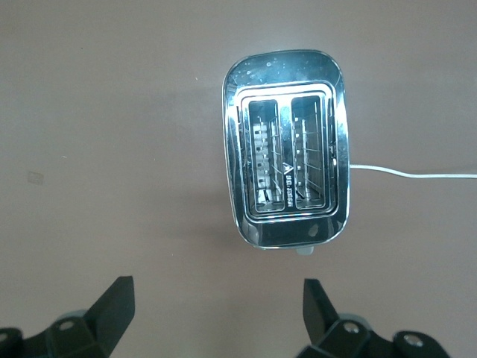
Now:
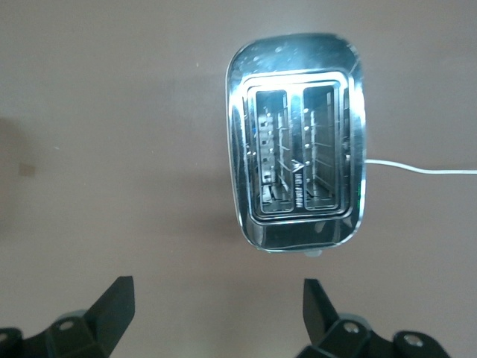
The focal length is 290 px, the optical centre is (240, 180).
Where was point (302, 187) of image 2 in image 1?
[292, 188]
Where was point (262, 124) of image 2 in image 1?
[256, 132]
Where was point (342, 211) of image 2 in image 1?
[330, 210]
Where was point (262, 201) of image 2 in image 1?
[257, 202]
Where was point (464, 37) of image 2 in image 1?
[441, 52]
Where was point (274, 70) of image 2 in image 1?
[265, 82]
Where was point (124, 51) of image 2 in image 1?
[129, 67]
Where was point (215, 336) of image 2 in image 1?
[214, 338]
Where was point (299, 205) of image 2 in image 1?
[290, 204]
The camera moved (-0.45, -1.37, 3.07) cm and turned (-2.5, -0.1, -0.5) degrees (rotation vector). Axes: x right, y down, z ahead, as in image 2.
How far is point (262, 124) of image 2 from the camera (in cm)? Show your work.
In image 1: (256, 132)
Lens distortion: small
With the camera's turn undone = (256, 132) rotated by (2.5, 0.1, 0.5) degrees = (257, 119)
Shift in x = 257 − 262 = -5 px, too small to triangulate
Estimated depth ≈ 43.2 cm
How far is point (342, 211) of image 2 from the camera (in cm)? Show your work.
In image 1: (330, 210)
Lens distortion: small
With the camera's turn undone = (330, 210) rotated by (2.5, 0.1, 0.5) degrees = (330, 198)
Shift in y = 198 − 211 = -13 px
Pixels from centre = 198 − 180 = 18 px
Depth = (focal length × move down − pixels from centre × move ahead) ÷ shift = (290 × (-1.37) − 18 × 3.07) ÷ (-13) = (-397.3 − 55.26) ÷ (-13) = -452.56 ÷ (-13) = 34.8 cm
